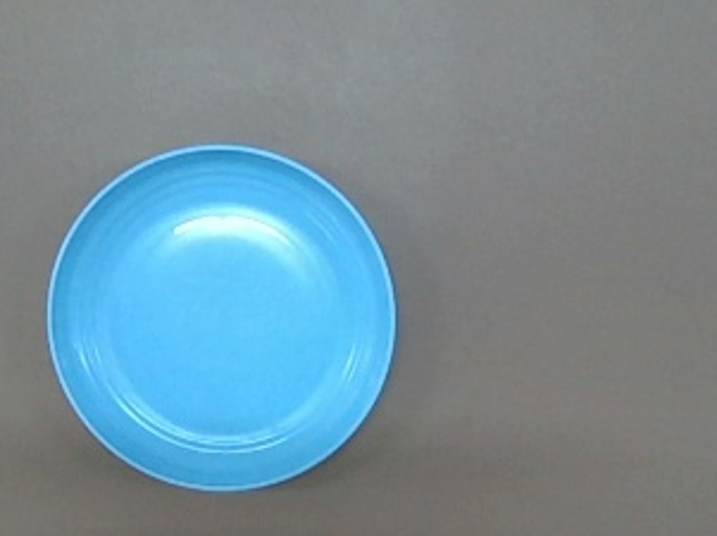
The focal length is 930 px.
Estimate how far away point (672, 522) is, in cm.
56.8
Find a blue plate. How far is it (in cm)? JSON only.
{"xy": [222, 289], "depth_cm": 54.0}
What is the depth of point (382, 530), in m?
0.569
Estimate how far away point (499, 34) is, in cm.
52.5
